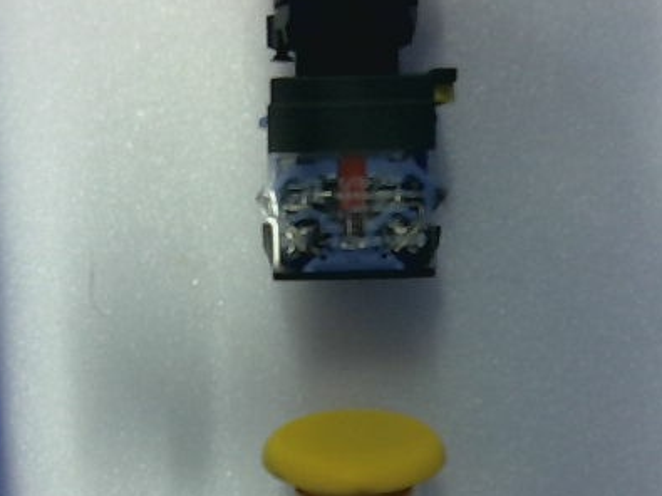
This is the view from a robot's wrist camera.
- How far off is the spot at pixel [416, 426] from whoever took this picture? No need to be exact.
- 18 cm or so.
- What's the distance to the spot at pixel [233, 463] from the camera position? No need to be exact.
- The depth is 18 cm.
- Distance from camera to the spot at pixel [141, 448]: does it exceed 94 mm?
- Yes
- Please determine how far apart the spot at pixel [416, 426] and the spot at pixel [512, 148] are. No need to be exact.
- Straight line: 7 cm.
